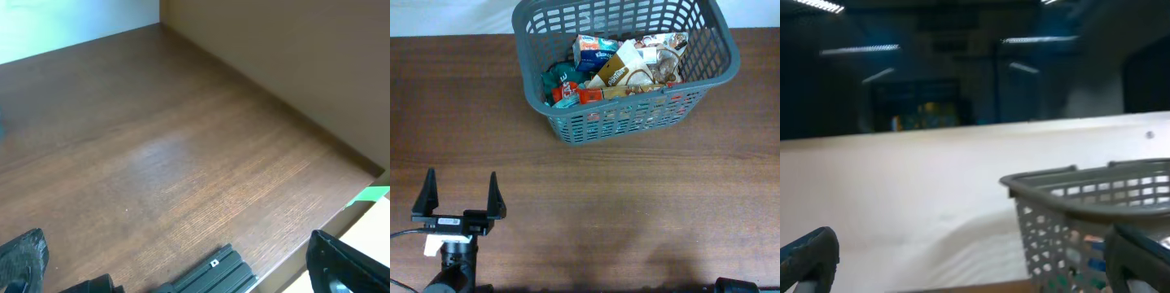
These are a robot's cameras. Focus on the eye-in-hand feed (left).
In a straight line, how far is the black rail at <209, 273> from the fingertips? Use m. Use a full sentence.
Measured from the fingertips, the black rail at <209, 273> is 0.295 meters away.
